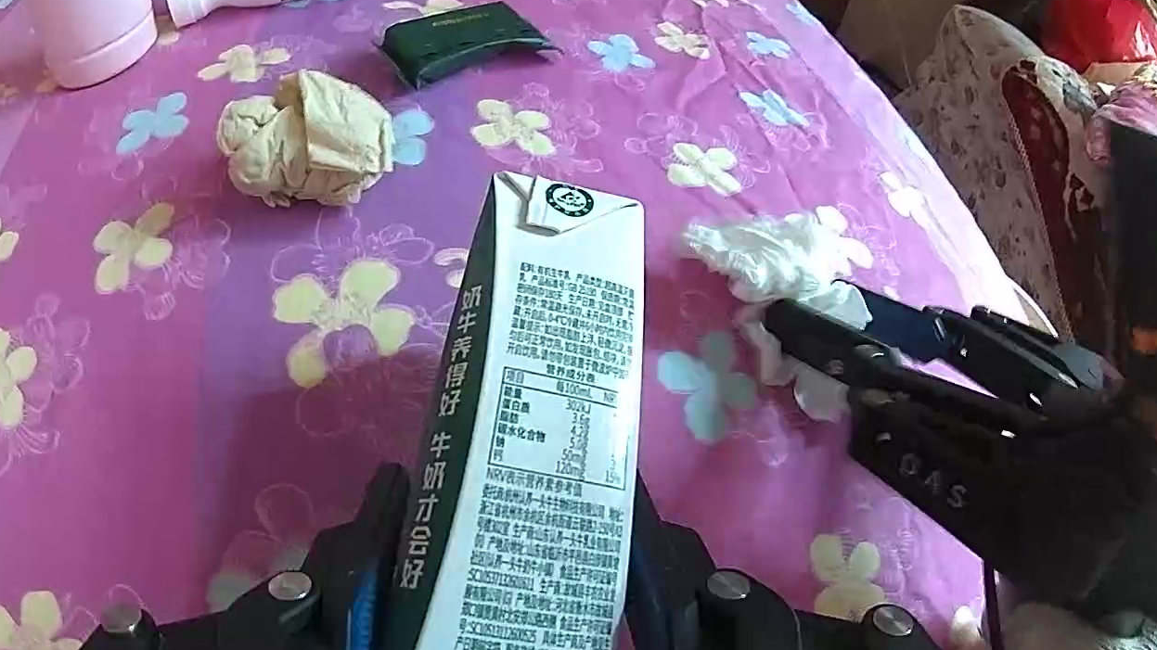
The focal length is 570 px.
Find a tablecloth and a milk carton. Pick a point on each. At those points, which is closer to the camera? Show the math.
Tablecloth: at (37, 347), depth ≈ 15.1 cm
Milk carton: at (535, 467), depth ≈ 8.7 cm
Comparison: 8.7 < 15.1
Closer to the camera: milk carton
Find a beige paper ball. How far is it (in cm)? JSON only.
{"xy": [306, 149], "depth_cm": 17.2}
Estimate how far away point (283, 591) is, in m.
0.075
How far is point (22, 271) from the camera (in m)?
0.165
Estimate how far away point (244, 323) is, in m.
0.169
